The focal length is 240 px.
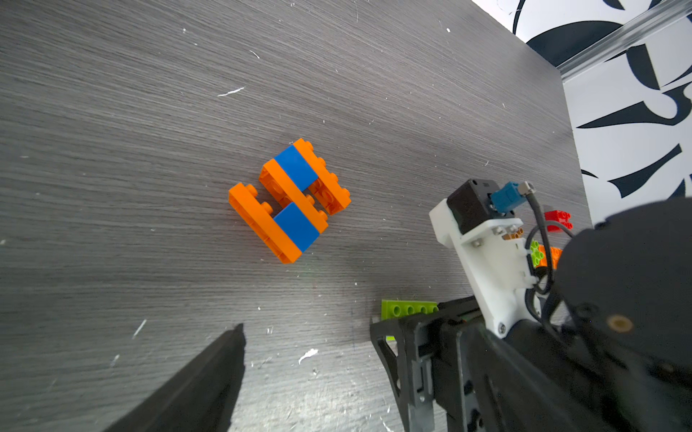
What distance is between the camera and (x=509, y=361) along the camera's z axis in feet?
0.242

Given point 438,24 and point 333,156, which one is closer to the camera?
point 333,156

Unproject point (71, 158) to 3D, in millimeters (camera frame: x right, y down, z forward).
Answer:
(-176, -30, 152)

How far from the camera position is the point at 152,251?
16.1 centimetres

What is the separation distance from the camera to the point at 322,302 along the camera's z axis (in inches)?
8.18

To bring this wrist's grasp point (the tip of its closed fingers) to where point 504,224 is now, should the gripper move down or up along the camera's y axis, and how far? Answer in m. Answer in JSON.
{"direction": "up", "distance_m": 0.041}

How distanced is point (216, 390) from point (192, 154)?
0.160 meters

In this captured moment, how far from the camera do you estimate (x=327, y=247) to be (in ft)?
0.721

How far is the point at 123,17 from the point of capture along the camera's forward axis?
18.1cm

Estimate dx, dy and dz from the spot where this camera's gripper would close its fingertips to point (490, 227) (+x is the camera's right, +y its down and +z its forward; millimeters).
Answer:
(87, -40, 55)

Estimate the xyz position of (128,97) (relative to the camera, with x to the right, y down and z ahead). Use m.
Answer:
(-0.159, -0.075, 0.172)

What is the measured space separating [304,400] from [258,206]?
0.144 metres

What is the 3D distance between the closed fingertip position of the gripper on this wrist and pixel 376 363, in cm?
14.9

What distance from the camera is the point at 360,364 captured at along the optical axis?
0.212 metres

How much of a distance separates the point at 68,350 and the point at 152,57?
0.190m

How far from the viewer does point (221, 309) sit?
0.173 m

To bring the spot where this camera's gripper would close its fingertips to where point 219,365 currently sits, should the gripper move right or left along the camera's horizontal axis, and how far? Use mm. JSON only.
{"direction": "left", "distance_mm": 44}

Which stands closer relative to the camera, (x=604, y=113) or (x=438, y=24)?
(x=438, y=24)

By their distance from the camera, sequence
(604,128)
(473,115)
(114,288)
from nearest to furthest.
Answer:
(114,288)
(473,115)
(604,128)

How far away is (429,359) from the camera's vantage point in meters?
0.150

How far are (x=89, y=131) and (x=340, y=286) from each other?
207 mm

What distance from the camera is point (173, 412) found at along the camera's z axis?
6.2cm

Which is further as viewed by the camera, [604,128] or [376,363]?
[604,128]

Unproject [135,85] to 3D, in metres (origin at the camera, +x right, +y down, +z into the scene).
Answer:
(-0.157, -0.084, 0.176)

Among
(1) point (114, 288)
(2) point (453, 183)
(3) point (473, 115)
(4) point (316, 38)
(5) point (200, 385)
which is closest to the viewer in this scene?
(5) point (200, 385)

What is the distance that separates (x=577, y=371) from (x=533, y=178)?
0.401 meters

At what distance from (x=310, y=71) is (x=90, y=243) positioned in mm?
220
